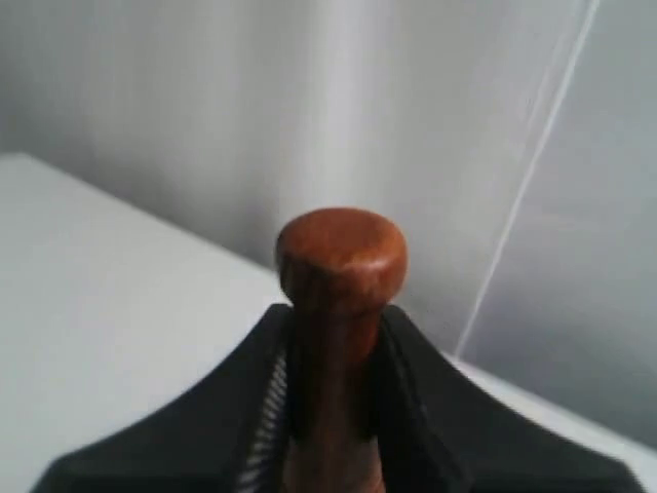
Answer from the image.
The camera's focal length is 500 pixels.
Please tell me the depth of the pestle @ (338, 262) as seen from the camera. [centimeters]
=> 9.2cm
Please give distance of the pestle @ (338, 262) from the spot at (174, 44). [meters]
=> 0.643m
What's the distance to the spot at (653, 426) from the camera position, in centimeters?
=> 47.8cm
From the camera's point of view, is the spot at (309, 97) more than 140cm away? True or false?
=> False
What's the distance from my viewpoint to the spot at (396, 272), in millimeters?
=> 96mm
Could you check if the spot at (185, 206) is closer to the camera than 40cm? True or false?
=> False
